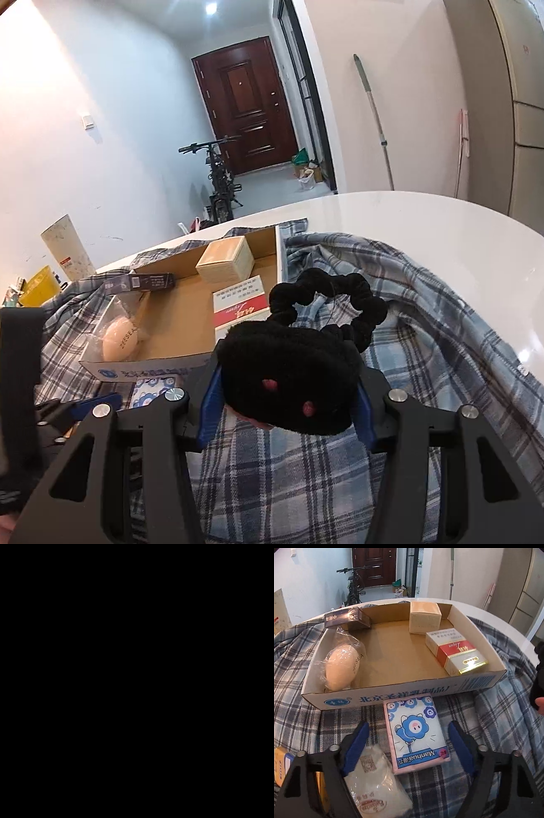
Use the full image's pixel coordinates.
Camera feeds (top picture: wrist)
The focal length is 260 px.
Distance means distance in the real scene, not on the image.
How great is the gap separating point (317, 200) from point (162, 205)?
61.08 inches

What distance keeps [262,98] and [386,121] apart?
9.292 ft

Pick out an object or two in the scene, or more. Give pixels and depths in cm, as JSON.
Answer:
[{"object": "white glossy round table", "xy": [473, 272], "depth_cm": 23.4}, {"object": "black fuzzy scrunchie", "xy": [288, 377], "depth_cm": 8.6}]

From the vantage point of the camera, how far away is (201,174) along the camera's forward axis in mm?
2721

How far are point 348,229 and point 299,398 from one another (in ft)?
1.075

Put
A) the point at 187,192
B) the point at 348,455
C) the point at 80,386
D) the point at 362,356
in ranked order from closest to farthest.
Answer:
the point at 348,455, the point at 362,356, the point at 80,386, the point at 187,192

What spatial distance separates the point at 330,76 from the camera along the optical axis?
3.453 ft

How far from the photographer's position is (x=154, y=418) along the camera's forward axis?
0.062 m

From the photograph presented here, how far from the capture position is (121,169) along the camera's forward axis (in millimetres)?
1252

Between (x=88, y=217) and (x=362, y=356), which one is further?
(x=88, y=217)

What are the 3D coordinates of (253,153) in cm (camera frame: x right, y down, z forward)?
(-30.3, -185.2, 371.8)

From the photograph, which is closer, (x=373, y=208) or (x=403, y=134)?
(x=373, y=208)

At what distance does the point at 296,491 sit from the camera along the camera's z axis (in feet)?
0.381

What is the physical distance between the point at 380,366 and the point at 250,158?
160.07 inches

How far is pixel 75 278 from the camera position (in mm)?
449

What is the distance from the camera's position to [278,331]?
0.096 m

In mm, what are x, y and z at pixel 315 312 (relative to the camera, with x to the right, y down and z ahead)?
(39, 37, 227)

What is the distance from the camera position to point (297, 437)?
0.493 feet
